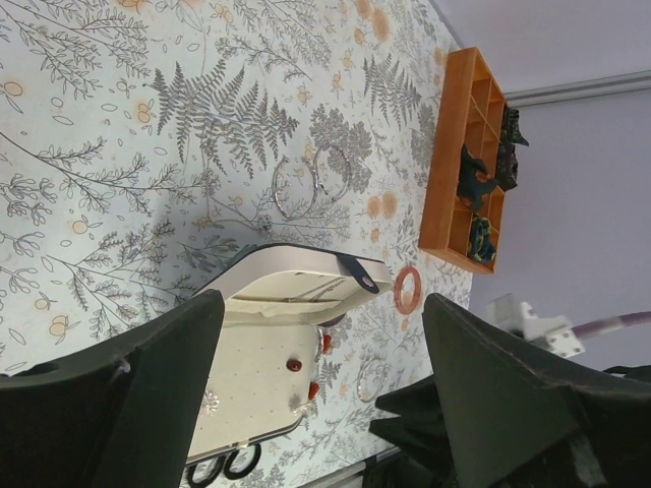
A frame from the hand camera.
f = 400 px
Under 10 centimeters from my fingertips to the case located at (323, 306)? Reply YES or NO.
NO
